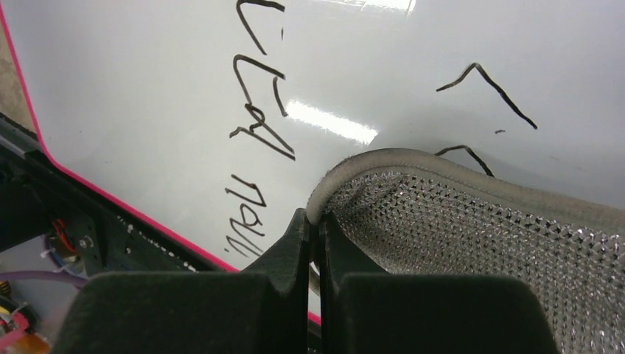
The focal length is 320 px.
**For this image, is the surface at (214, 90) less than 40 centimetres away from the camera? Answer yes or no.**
yes

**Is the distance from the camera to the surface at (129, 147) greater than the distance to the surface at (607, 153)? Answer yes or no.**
yes

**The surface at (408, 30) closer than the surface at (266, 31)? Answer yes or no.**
yes

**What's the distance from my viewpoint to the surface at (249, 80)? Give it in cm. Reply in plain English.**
Close to 16.1 centimetres.

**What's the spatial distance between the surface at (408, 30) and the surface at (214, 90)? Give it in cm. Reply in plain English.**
It's about 10.7 centimetres.

